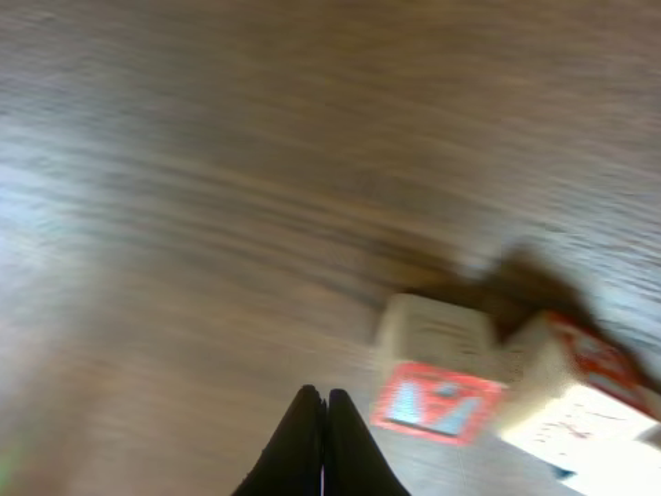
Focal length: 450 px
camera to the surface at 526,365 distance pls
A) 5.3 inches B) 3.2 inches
A)
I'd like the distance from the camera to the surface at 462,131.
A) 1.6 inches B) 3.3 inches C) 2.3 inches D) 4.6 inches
D)
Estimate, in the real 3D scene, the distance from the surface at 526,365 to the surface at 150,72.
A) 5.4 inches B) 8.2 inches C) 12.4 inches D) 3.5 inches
A)
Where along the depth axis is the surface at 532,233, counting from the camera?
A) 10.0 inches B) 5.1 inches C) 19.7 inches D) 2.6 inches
B)
